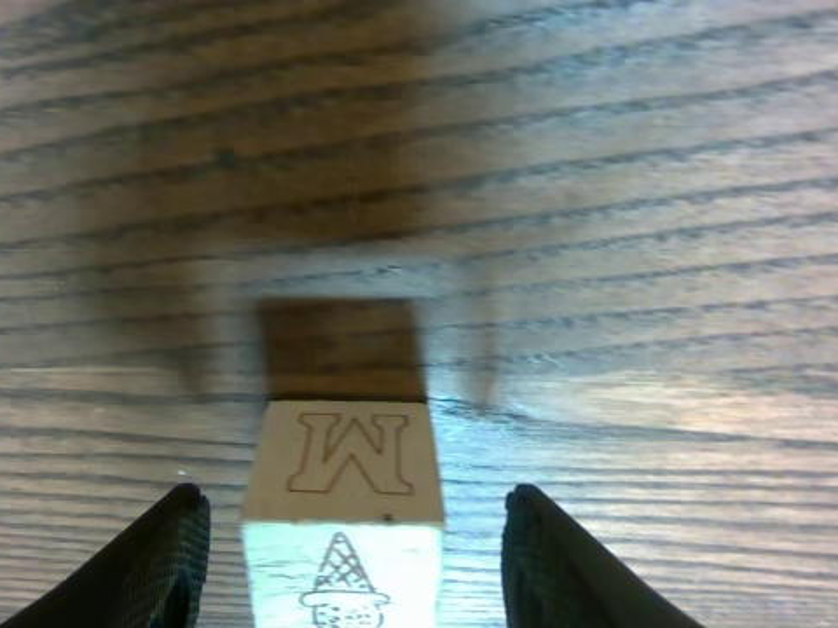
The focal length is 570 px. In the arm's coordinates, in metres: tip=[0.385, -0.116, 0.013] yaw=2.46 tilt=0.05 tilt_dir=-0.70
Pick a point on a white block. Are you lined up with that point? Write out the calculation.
White block: pixel (343, 499)
Where the gripper would land: (341, 515)
Error right in the image ~ 0.000 m
Error up in the image ~ 0.010 m
Image right, in the arm's axes = (cos(yaw), sin(yaw)) = (cos(2.46), sin(2.46)) = (-0.777, 0.630)
Image up, in the arm's axes = (-sin(yaw), cos(yaw)) = (-0.630, -0.777)
Move = error right * image right + error up * image up = 0.000 * (-0.777, 0.630) + 0.010 * (-0.630, -0.777) = (-0.006, -0.008) m
New position = tip + move = (0.385, -0.116) + (-0.006, -0.008) = (0.379, -0.124) m
Distance to move = sqrt((-0.006)**2 + (-0.008)**2) = 0.010 m
Lined up (within 0.02 m)? 0.010 < 0.02, so yes
